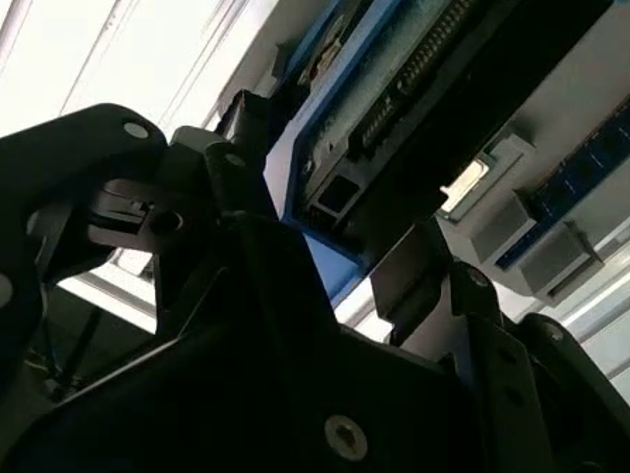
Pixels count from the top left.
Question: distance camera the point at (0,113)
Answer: 27.4 cm.

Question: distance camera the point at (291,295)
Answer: 8.1 cm.

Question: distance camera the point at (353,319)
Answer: 35.1 cm.

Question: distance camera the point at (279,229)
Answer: 9.4 cm.

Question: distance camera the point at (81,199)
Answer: 8.7 cm.

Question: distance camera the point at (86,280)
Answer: 33.4 cm.

